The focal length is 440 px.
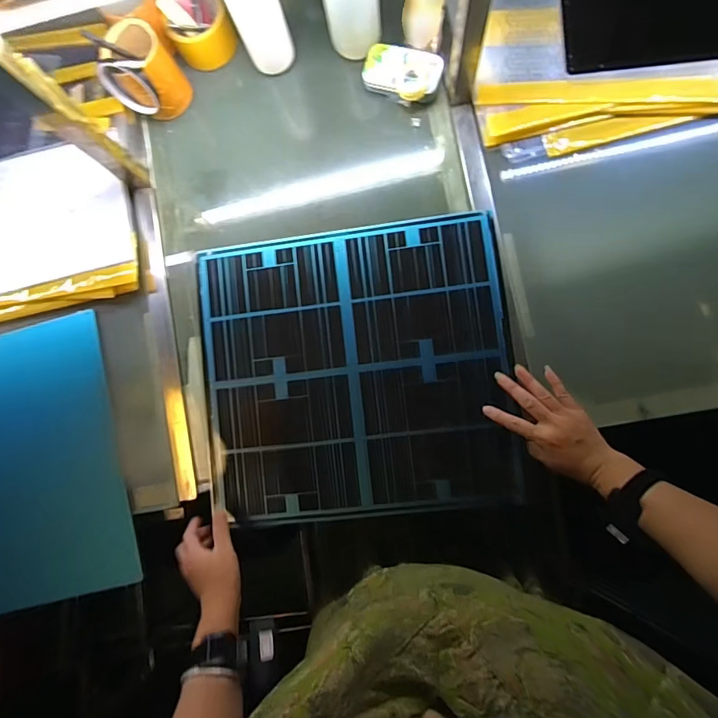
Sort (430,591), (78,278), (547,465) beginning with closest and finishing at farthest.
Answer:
(430,591) < (547,465) < (78,278)

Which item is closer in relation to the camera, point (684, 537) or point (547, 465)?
point (684, 537)

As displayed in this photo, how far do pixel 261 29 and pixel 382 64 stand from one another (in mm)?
176

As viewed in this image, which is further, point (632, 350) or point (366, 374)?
point (632, 350)

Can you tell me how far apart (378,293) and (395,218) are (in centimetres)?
11.9

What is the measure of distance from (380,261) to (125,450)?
0.480m

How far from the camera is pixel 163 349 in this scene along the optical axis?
2.195 feet

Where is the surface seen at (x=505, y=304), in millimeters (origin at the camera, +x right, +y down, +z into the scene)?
(209, -77, 628)

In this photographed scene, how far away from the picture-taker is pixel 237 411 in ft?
2.137

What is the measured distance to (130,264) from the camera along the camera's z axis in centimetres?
65.6

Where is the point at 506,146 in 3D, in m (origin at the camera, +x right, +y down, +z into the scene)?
(0.215, -0.310, 0.643)

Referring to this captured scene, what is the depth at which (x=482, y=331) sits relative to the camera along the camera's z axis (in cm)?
62.8

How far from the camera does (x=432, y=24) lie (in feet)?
2.051

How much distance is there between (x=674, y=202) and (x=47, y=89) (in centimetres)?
84.9

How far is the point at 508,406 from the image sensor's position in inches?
23.87

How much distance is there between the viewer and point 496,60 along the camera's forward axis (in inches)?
25.26

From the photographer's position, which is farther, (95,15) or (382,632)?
(95,15)

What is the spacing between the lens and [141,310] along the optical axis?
26.60 inches

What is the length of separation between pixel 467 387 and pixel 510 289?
0.505 ft

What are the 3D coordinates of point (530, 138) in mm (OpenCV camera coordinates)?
(250, -322, 643)

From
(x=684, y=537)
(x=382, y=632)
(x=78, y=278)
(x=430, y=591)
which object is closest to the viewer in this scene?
(x=382, y=632)

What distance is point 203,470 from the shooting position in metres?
0.652

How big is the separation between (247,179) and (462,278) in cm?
37.1
